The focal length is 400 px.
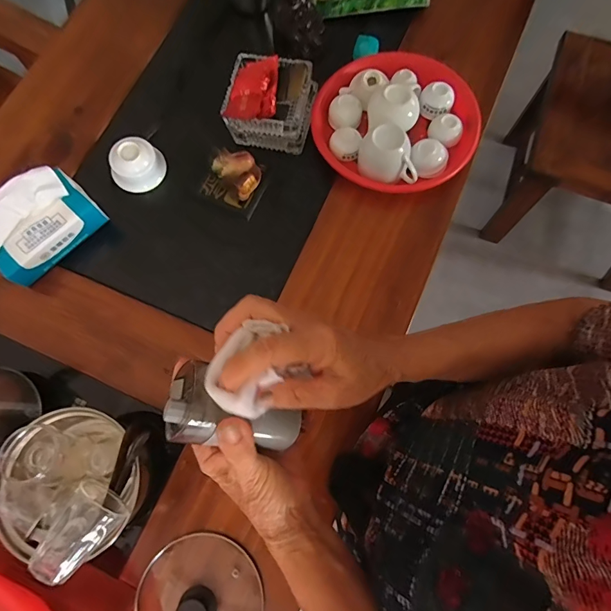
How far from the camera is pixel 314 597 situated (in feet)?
0.949

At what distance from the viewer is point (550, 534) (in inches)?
7.82

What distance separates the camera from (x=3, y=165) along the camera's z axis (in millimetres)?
658

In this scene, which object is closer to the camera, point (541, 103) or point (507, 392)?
point (507, 392)

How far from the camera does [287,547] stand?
0.961 feet

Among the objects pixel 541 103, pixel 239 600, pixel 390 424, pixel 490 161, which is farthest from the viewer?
pixel 490 161

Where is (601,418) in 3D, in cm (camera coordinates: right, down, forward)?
(16.0, 6.1, 21.3)

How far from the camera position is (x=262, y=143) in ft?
2.128

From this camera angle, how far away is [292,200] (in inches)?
24.40

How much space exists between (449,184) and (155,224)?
455 mm

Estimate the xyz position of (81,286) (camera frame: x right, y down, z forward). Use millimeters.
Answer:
(-337, -28, 607)

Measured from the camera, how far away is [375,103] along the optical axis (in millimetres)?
622

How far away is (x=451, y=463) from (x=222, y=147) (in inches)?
22.50

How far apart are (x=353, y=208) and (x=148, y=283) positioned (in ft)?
1.075

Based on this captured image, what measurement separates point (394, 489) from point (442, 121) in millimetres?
540

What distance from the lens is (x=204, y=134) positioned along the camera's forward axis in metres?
0.660

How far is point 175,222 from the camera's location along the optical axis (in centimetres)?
63.6

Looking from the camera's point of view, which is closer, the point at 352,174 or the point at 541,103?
the point at 352,174

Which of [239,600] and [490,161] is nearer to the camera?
[239,600]

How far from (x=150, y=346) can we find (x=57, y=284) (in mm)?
182

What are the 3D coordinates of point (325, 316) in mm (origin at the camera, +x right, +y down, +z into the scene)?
(28, 16, 574)

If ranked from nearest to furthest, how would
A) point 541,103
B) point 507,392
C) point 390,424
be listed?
point 507,392
point 390,424
point 541,103

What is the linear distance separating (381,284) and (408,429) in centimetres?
23.5
